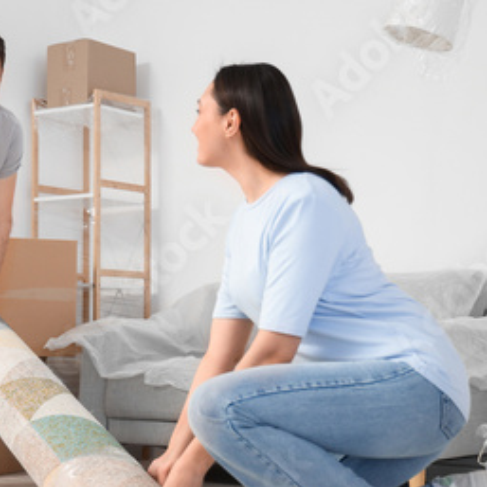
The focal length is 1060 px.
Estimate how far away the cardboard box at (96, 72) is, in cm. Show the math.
Endpoints: (46, 73), (136, 73)
Real span ≈ 35.4 cm
Span in pixels = 136 − 46 = 90 px
Depth = focal length × real span / span in pixels = 1060 × 35.4 / 90 = 416.9 cm
